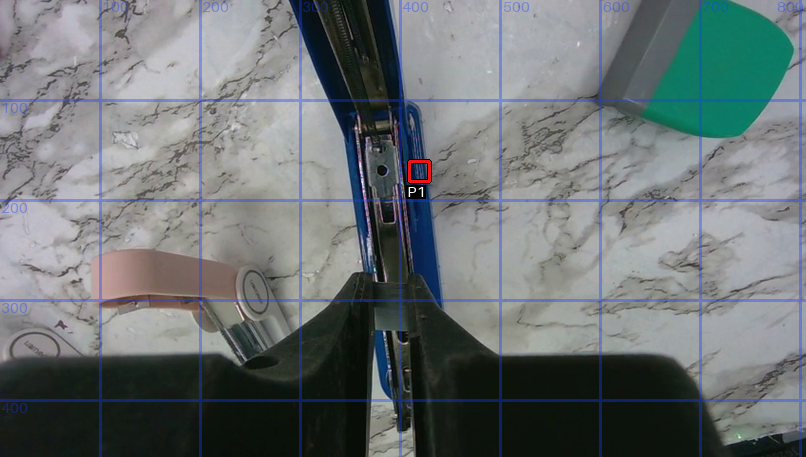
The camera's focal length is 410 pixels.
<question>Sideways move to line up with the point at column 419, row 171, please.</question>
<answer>right by 0.011m</answer>
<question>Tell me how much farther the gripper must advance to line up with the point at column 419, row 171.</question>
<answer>~0.043m</answer>
